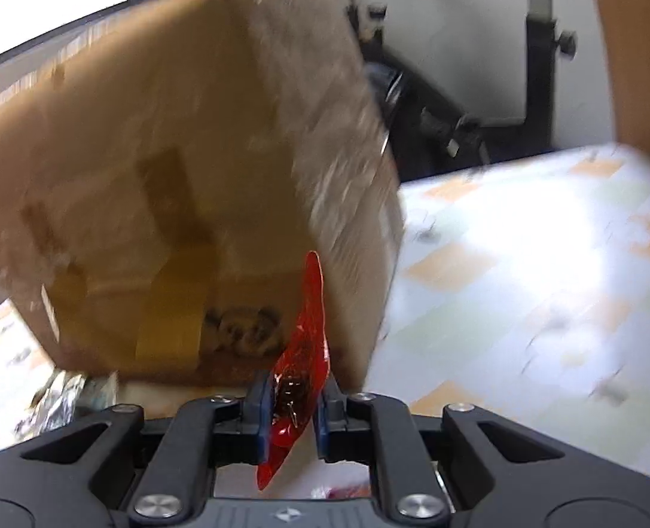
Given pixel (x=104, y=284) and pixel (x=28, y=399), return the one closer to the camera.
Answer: pixel (x=104, y=284)
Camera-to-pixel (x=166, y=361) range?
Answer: 7 in
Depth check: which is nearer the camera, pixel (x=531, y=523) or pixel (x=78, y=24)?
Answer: pixel (x=531, y=523)
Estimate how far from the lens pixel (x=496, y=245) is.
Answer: 13 in
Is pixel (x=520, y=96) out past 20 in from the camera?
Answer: yes
